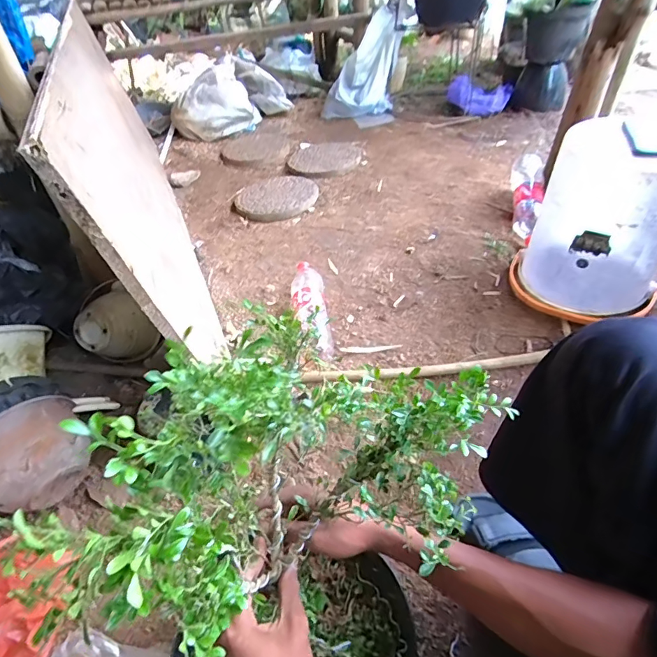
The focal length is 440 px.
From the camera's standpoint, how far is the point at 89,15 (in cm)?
193.9

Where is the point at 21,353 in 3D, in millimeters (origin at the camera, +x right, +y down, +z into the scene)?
(-598, 48, 851)

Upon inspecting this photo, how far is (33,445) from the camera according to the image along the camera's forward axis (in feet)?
2.408

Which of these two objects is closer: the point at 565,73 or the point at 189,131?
the point at 565,73

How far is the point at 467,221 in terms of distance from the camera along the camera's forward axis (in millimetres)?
1324

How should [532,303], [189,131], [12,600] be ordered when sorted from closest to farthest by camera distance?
[12,600] → [532,303] → [189,131]

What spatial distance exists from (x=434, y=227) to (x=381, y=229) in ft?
0.534

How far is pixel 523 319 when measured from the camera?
105.9cm

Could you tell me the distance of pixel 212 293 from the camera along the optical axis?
124.3cm

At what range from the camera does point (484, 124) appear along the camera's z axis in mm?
1976

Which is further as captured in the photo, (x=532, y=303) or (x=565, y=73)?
(x=565, y=73)

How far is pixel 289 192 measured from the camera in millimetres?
1552

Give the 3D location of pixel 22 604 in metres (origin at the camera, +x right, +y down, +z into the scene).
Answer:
(-0.507, 0.456, 0.723)

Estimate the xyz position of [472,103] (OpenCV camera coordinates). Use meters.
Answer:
(0.673, -1.052, 2.039)

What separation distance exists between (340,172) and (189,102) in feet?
3.135

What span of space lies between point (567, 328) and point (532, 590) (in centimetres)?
76.2

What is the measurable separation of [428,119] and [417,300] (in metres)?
1.357

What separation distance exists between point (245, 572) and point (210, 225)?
52.90 inches

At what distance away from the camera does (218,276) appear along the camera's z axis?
130.7cm

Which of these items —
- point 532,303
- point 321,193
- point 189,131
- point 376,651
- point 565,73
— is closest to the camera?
point 376,651

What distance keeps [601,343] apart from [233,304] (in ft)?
3.160

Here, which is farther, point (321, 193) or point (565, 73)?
point (565, 73)

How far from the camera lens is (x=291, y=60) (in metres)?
2.262
